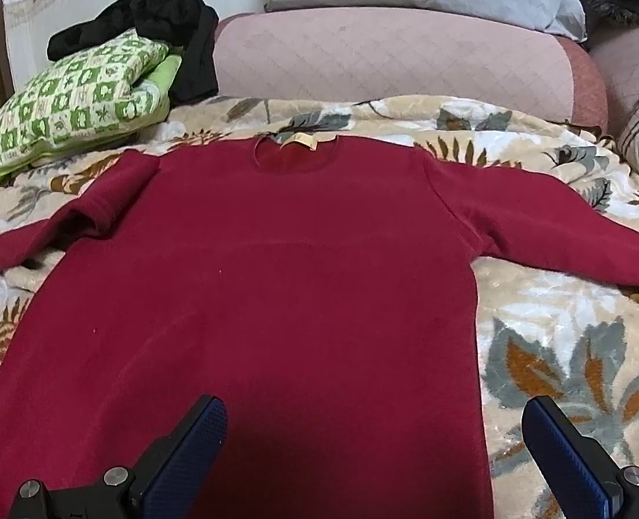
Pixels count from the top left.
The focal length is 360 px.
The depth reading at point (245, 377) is 18.9 cm.
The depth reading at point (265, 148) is 44.0 cm.
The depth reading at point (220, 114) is 56.2 cm.
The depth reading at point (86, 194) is 28.5 cm.
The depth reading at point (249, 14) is 63.7 cm.
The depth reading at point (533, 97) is 47.3 cm.
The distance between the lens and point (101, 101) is 46.0 cm.
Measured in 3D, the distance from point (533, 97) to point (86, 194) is 62.6 cm.
